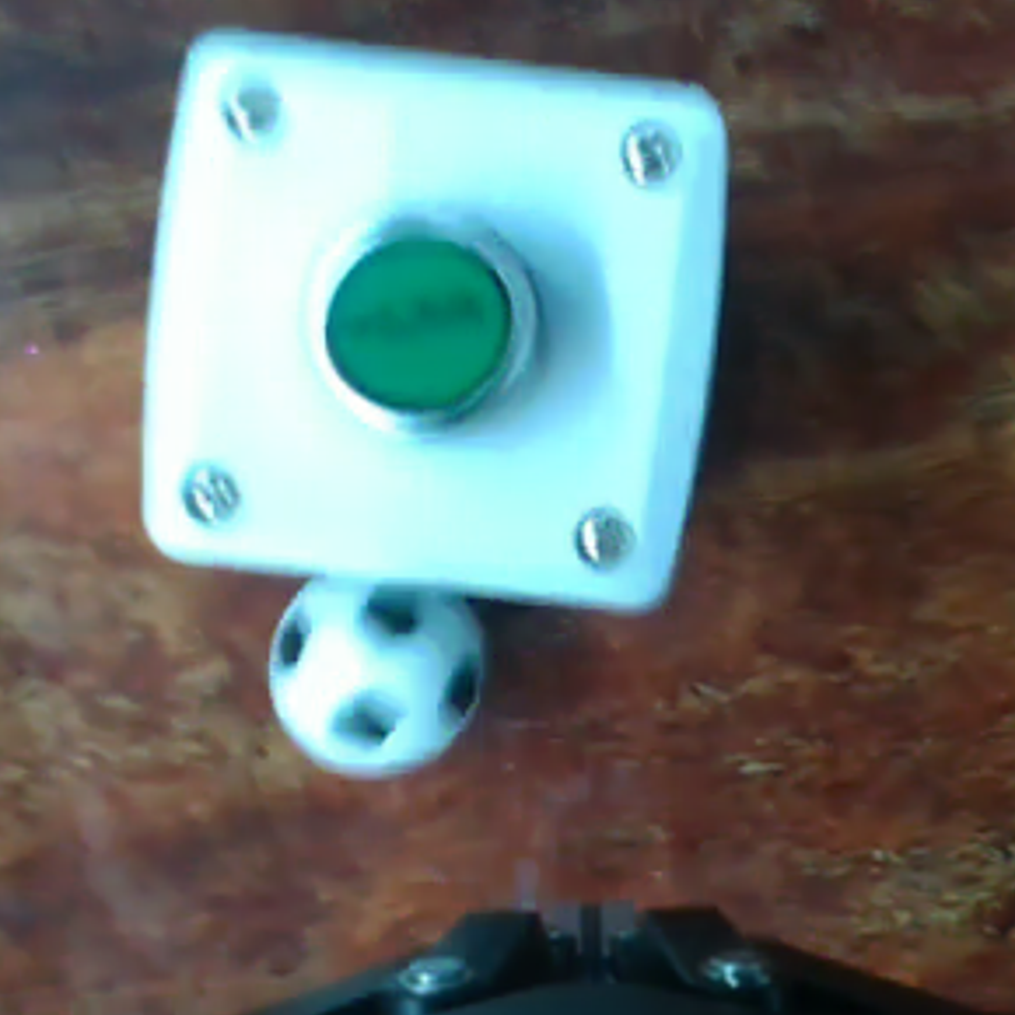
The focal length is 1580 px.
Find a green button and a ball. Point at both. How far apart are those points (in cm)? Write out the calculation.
Green button: pixel (421, 309), depth ≈ 19.7 cm
Ball: pixel (376, 645), depth ≈ 24.5 cm
Difference across the image ≈ 4.8 cm
Depth difference = 24.5 − 19.7 = 4.8 cm
Straight-line distance = √(difference across the image² + depth difference²) = √(4.8² + 4.8²) = 6.8 cm
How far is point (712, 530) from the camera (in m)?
0.283
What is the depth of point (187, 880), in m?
0.287
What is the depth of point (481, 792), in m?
0.285
